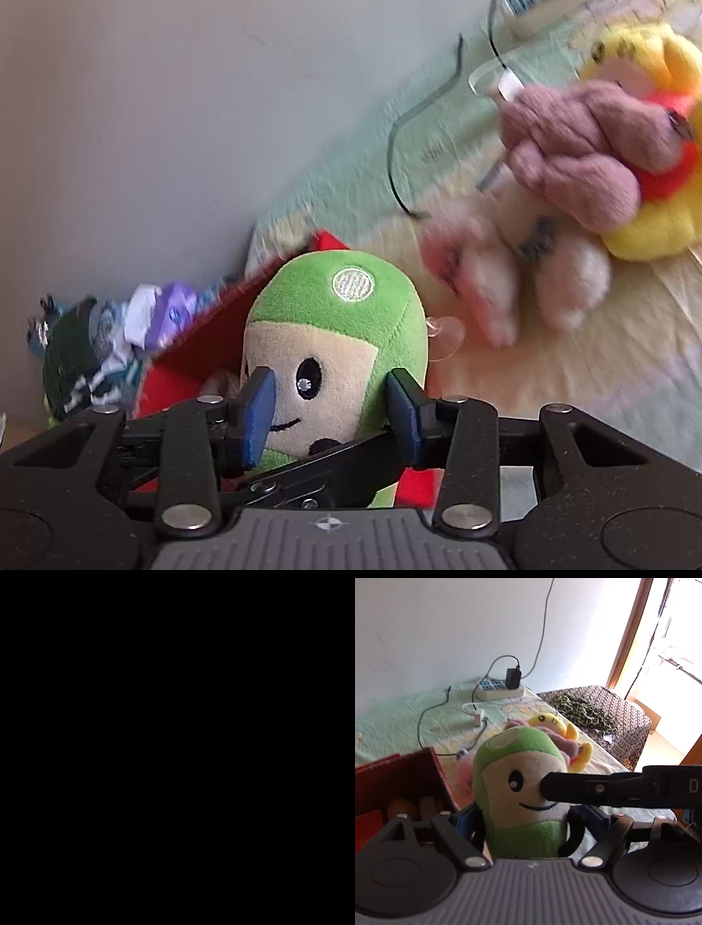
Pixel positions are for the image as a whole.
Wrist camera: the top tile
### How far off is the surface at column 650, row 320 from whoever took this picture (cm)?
27.3

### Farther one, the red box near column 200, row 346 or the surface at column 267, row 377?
red box near column 200, row 346

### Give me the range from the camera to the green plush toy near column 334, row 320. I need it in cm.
14.9

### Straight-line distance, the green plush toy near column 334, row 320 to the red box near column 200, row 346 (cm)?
38.5

